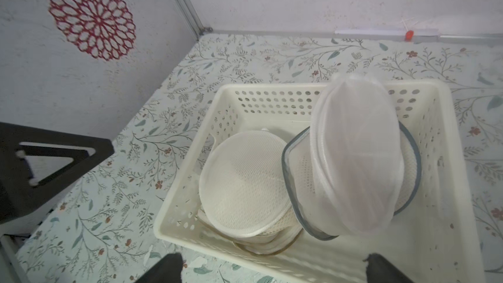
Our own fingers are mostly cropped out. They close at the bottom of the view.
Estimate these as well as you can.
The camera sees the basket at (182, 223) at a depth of 29 cm.
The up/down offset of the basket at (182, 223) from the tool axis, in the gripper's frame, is 13 cm down.
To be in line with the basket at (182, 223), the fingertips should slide 14 cm to the left.
